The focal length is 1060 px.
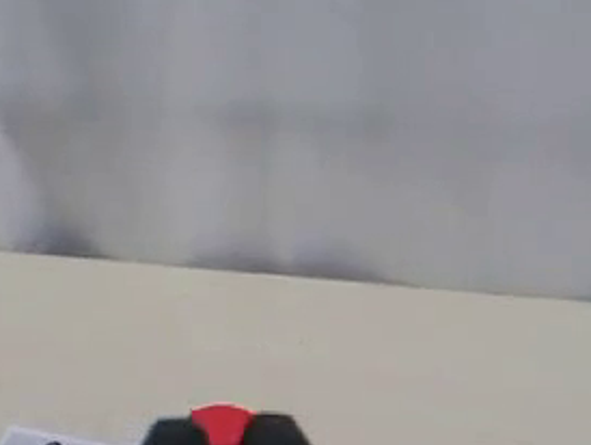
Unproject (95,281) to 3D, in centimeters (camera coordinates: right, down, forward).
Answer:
(-13.8, 4.1, 72.4)

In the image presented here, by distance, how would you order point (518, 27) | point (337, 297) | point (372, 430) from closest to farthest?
point (372, 430) < point (518, 27) < point (337, 297)

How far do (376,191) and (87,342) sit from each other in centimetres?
21.3

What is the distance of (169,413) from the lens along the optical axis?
1.863 ft

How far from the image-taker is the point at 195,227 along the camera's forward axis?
2.439 ft

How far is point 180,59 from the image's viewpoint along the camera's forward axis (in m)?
0.70

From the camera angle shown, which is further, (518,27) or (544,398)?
(518,27)

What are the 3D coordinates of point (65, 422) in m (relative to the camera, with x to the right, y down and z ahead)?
(-0.123, 0.107, 0.558)

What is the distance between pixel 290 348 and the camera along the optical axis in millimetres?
640

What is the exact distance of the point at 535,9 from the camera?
64.3cm

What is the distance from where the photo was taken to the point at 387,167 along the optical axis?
69.9cm

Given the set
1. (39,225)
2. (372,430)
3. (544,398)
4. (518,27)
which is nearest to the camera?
(372,430)

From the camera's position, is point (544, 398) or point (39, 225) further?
point (39, 225)

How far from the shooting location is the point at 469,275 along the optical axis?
0.72 meters

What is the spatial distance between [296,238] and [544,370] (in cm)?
19.2

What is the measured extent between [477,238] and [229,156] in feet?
0.56

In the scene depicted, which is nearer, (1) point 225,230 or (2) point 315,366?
(2) point 315,366

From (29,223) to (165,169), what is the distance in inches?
4.66

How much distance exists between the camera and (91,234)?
2.497 ft

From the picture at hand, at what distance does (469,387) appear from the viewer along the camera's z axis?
601 mm

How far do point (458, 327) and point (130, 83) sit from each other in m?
0.27

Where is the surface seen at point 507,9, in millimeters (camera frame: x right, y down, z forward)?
(123, -125, 646)

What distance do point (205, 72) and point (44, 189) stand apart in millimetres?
154
